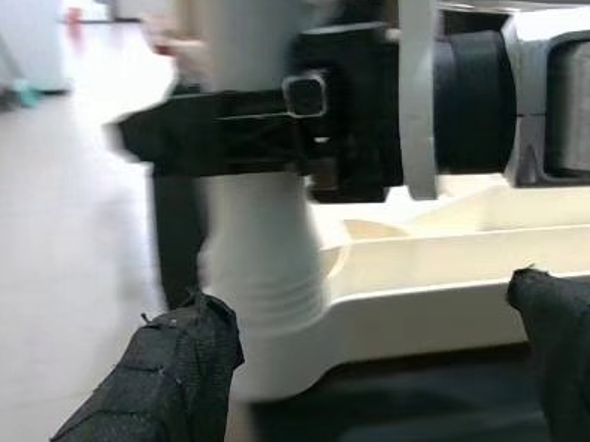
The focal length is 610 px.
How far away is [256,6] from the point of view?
0.194 metres

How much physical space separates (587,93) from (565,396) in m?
0.122

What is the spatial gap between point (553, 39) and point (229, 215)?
0.122m

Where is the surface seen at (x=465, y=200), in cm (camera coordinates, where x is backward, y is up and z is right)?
(-36.1, 1.2, 10.3)

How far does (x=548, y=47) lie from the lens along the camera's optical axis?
0.581 ft

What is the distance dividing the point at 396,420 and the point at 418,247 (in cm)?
8.9

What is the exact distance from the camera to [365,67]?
182 millimetres

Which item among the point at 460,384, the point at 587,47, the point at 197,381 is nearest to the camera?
the point at 197,381

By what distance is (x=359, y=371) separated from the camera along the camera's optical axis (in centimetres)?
25.6

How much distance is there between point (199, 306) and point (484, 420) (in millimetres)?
170

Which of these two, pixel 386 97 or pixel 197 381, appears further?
pixel 386 97

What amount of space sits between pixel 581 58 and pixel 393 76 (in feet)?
0.180

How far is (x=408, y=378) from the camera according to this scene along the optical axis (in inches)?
9.87

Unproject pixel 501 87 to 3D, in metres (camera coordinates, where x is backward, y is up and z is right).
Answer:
(-0.182, 0.041, 0.063)

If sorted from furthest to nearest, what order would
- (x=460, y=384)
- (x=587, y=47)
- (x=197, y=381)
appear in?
(x=460, y=384) > (x=587, y=47) > (x=197, y=381)

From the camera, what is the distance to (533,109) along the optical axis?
7.19 inches

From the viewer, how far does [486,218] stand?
0.353 meters

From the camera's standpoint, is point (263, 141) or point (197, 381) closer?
point (197, 381)

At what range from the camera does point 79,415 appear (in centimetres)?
7.4

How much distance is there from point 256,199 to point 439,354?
0.114 metres

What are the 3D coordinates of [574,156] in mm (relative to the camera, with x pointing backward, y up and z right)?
(-180, 20, 85)

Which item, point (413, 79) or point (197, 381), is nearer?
point (197, 381)

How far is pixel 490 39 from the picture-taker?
187 millimetres
